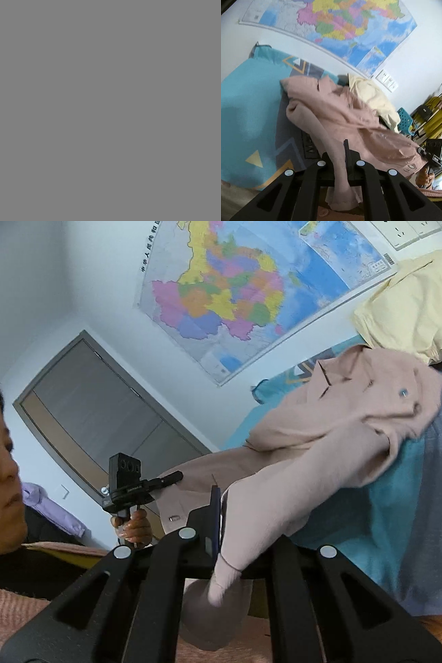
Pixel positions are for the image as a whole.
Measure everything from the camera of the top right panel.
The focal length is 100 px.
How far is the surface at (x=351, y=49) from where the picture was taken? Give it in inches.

20.5 inches

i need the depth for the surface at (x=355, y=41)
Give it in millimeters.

487 millimeters

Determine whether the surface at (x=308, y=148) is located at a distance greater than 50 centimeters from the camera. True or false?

False

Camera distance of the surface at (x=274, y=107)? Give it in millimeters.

282 millimeters

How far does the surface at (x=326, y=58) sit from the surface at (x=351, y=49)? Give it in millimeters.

153 millimeters

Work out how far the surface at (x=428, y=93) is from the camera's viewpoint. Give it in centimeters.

88.6 centimeters

